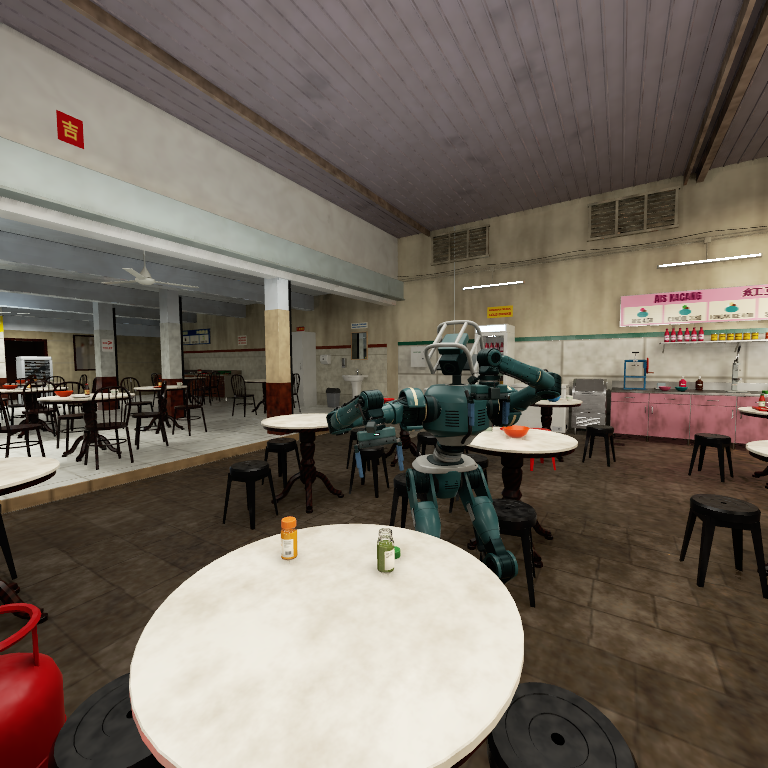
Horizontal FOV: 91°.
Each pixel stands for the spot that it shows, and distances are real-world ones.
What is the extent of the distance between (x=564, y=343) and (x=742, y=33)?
4.364 m

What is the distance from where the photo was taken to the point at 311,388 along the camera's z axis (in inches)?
395.05

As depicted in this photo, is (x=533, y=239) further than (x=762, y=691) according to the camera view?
Yes

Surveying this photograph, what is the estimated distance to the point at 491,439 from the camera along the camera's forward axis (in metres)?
2.505

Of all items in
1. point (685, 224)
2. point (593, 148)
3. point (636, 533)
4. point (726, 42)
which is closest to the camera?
point (636, 533)

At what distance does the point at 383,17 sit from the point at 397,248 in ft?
18.176

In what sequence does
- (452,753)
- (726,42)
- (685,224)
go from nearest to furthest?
(452,753), (726,42), (685,224)

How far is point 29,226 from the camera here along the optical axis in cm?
486.2

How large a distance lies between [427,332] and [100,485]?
6353mm

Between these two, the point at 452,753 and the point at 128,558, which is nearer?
the point at 452,753

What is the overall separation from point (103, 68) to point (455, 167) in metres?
4.213

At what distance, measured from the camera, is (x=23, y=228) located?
16.181ft

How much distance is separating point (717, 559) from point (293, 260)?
18.658 feet

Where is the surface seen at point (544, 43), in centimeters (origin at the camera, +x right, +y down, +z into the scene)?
(145.6, -309.0, 341.1)

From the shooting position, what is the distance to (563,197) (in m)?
6.627

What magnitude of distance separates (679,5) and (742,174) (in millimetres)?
3789

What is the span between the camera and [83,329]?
12.143m

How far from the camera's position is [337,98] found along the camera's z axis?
4070 millimetres

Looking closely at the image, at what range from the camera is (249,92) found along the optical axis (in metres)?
3.959

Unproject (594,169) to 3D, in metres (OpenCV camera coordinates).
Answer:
(3.178, -3.238, 5.675)

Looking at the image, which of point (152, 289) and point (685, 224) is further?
point (152, 289)

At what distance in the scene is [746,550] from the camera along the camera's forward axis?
2.505 m

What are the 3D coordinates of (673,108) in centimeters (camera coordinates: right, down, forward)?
(331.7, -315.7, 430.7)
